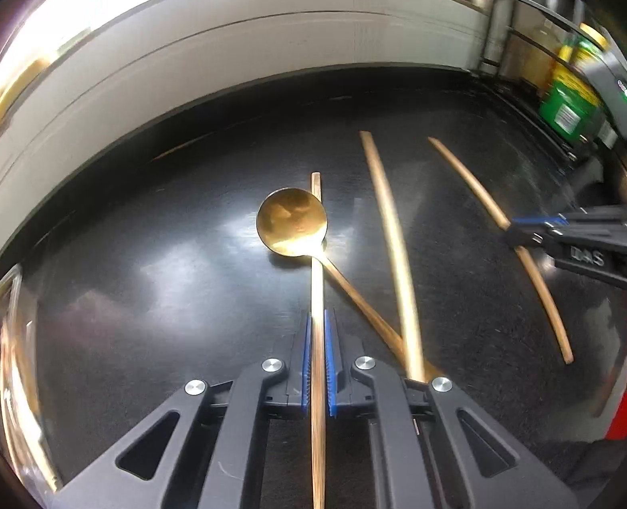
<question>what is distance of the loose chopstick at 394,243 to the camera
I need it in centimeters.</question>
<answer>14.9 centimeters</answer>
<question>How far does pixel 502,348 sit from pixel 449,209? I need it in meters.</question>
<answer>0.108 meters</answer>
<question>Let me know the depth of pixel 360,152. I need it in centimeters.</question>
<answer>19.7 centimeters</answer>
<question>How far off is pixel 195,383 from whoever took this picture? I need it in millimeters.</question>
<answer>64 millimeters</answer>
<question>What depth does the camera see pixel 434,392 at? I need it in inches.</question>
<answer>2.4 inches</answer>
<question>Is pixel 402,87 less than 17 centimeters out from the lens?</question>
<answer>no</answer>
